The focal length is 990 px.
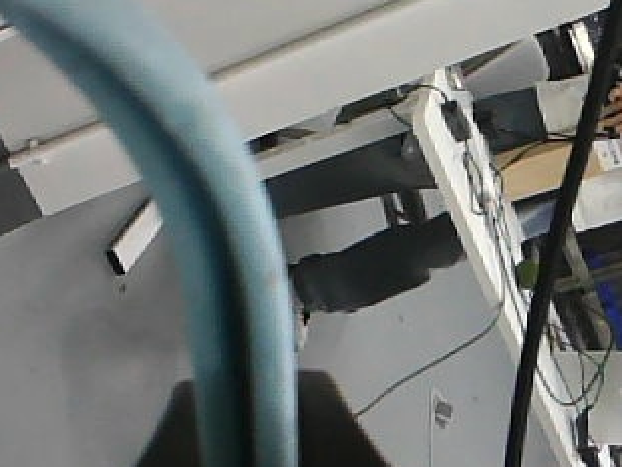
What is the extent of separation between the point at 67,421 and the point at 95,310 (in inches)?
9.45

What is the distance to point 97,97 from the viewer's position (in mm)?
82

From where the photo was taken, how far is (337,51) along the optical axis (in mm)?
1354

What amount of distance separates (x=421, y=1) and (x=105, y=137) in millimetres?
520

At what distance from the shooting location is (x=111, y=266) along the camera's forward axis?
6.455 ft

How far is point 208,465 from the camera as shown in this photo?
0.299 feet

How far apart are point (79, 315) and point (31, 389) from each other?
0.219 metres

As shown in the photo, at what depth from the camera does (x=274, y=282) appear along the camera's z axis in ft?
0.299

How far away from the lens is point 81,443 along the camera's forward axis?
1732mm

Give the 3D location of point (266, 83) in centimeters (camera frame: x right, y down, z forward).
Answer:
(-6.2, -21.1, 138.9)

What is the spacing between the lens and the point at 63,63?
0.265 ft

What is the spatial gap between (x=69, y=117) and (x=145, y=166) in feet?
4.805

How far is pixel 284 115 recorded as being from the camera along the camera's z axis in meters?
1.417

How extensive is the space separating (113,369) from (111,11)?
1861 millimetres

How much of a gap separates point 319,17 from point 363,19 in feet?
0.195

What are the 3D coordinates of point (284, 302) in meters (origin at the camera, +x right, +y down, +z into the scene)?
(-0.002, 0.007, 0.094)

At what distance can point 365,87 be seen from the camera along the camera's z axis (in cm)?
138.2

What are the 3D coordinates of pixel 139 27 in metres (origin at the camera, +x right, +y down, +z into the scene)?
(-0.014, -0.017, 0.081)
